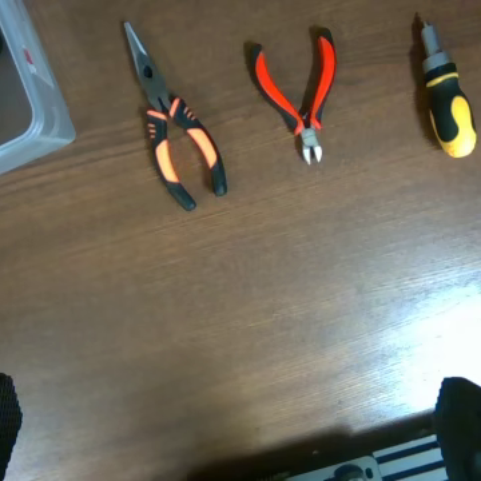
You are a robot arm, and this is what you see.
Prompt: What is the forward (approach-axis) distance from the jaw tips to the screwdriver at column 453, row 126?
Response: Approximately 292 mm.

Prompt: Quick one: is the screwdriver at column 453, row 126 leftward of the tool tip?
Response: Nope

